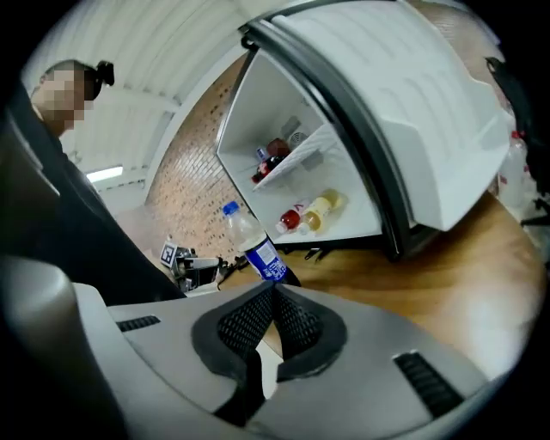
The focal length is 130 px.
Give the pixel coordinates of a bottle.
Answer:
column 256, row 246
Are the camera and pixel column 186, row 245 less than 190 in apart?
Answer:
Yes.
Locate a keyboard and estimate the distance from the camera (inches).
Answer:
Can't see any keyboard.
